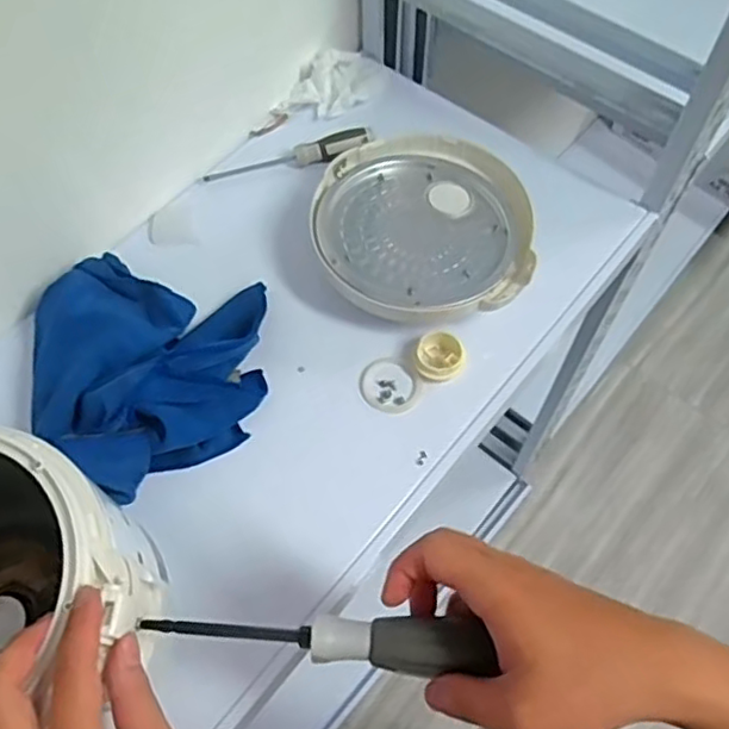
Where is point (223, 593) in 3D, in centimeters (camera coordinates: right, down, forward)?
(-10.9, 17.6, 55.3)

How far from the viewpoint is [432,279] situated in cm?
64.6

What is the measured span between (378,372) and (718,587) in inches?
46.87

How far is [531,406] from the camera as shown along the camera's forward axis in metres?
1.470

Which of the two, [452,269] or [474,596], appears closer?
[474,596]

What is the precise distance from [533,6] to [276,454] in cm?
55.9

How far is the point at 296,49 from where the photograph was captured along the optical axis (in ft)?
2.625

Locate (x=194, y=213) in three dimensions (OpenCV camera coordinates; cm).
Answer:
(-17.7, -15.7, 74.8)

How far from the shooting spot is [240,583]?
56.0 cm

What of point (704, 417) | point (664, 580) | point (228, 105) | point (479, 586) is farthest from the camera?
point (704, 417)

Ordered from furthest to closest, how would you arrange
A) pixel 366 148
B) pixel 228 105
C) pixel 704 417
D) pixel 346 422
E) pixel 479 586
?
pixel 704 417
pixel 228 105
pixel 366 148
pixel 346 422
pixel 479 586

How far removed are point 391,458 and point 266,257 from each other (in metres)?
0.244

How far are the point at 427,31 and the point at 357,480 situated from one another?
0.604 metres

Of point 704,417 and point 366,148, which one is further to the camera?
point 704,417

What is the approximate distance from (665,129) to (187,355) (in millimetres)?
491

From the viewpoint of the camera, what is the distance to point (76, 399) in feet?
1.891

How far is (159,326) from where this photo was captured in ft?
2.076

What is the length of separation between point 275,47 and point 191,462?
0.474 meters

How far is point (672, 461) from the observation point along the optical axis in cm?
160.1

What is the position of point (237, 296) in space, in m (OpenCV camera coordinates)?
(-0.119, -0.064, 0.674)

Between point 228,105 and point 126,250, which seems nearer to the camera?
point 126,250

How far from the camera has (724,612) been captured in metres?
1.469

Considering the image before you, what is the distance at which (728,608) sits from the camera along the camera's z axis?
1470 mm
